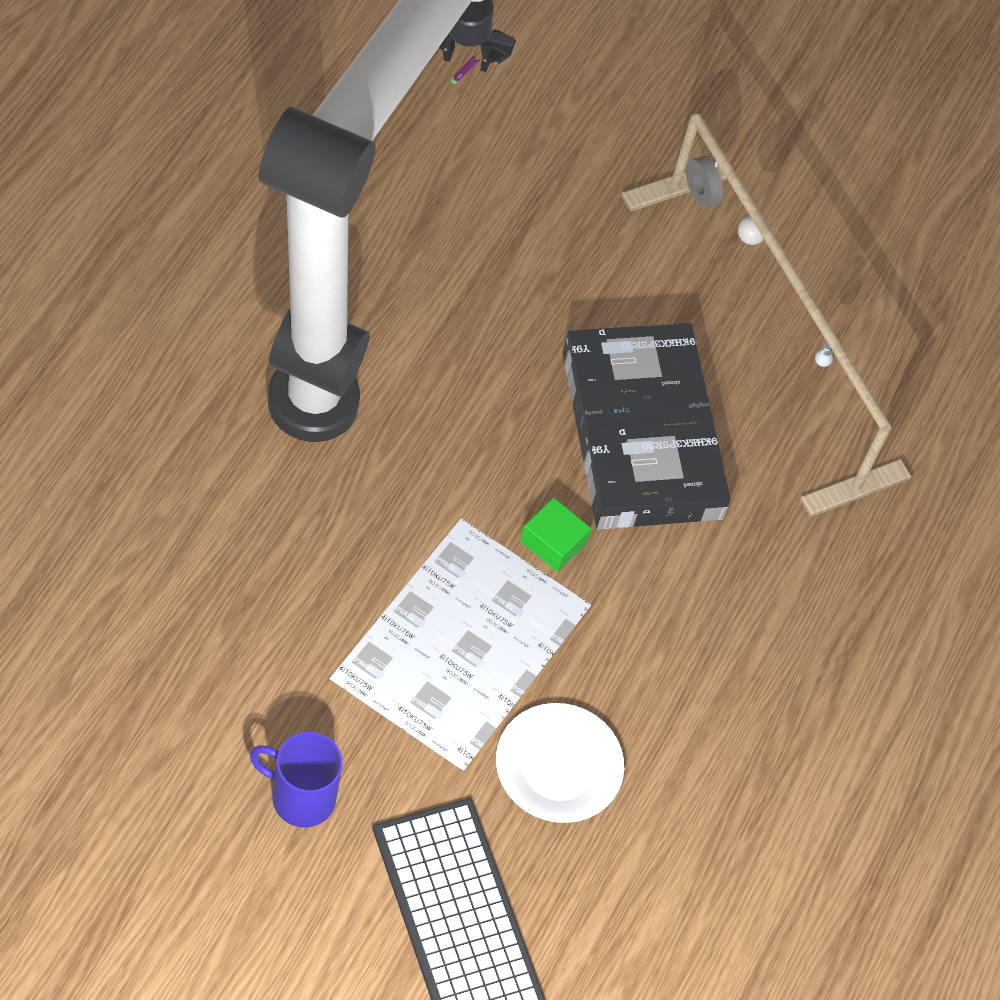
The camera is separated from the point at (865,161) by 3.83 metres.
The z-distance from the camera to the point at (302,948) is 3.14 metres.
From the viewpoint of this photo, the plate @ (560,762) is 3.30 metres away.
